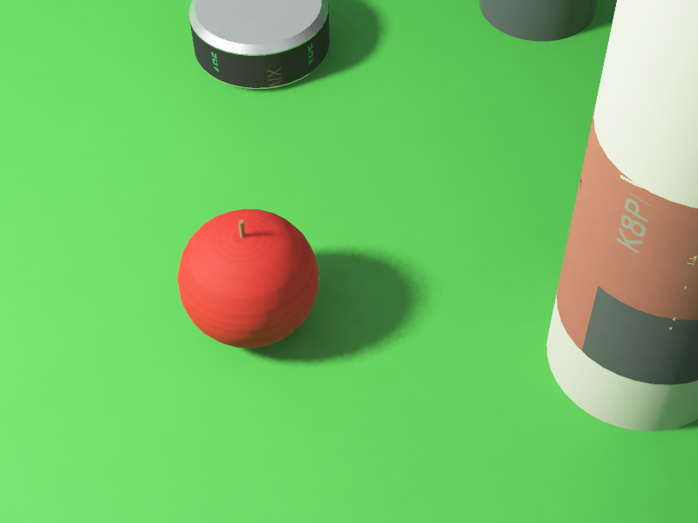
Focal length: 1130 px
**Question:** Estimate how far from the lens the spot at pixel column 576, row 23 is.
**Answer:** About 70.9 centimetres

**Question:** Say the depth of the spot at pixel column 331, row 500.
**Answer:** About 51.2 centimetres

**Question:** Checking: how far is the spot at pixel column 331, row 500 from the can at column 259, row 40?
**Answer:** About 28.6 centimetres

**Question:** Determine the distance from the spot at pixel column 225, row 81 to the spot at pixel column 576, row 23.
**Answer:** About 22.2 centimetres

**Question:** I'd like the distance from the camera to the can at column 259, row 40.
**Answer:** About 66.4 centimetres

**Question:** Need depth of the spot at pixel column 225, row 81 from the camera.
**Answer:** About 68.5 centimetres

